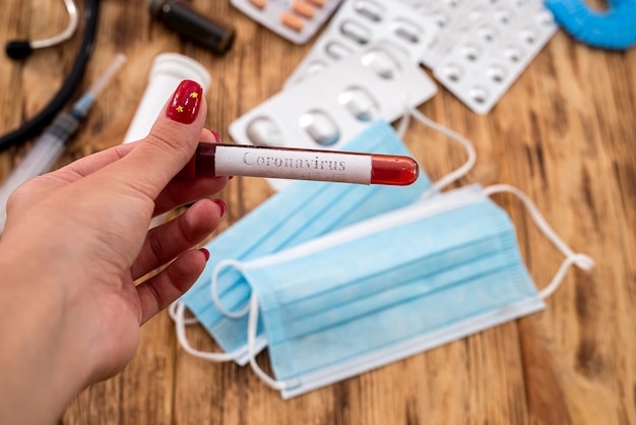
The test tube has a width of 1.3 cm.
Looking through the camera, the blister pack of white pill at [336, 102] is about 56.4 cm away.
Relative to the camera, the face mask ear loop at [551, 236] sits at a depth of 55.1 cm.
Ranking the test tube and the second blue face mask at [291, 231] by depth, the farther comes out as the second blue face mask.
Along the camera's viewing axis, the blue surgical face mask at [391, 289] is 51.5 cm out.
